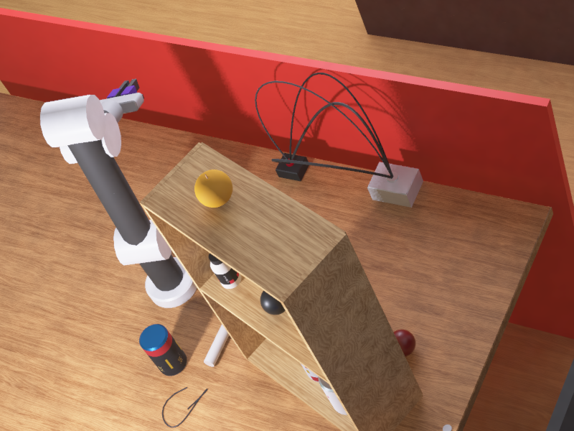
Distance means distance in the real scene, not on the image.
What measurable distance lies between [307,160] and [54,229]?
2.158ft

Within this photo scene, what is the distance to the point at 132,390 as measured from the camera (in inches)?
111.17

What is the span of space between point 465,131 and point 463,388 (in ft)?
1.856

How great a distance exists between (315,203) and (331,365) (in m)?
0.734

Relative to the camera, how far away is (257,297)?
248.8 centimetres

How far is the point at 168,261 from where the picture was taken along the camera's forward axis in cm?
284.7

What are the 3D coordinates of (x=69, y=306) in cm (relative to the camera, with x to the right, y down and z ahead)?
(-50.9, 21.3, 301.4)

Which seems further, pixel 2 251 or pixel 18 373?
pixel 2 251

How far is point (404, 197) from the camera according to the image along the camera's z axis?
2.852 metres

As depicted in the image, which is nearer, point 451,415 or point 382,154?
point 451,415

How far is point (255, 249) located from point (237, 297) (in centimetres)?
33.9

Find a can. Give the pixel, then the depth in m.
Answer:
(163,350), 2.730 m

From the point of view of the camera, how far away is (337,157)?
312.0 cm

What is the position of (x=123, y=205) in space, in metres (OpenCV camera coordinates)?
(-0.342, -0.020, 2.680)

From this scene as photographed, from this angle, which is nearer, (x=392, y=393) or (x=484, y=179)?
(x=392, y=393)

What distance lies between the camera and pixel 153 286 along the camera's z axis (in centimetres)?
292.5

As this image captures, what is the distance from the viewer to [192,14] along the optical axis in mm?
4546

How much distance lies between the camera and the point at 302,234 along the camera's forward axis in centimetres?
216.9
